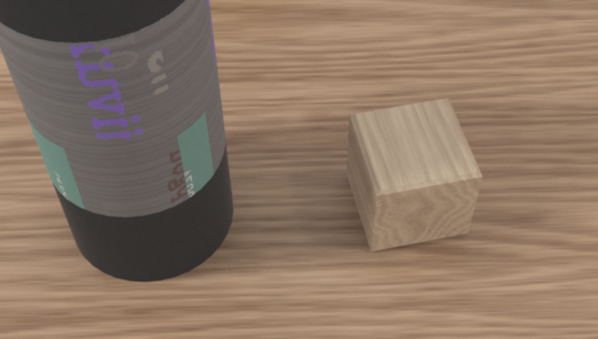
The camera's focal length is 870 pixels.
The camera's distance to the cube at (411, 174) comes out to 28.9cm.
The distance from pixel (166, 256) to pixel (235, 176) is 5.1cm.
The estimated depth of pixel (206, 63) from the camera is 25.2cm.
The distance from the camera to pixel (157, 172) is 26.2cm.
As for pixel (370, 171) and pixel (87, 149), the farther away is pixel (370, 171).
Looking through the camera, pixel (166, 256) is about 29.7cm away.
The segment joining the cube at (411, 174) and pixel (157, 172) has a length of 8.4cm.
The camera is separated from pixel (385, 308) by 29.9cm.
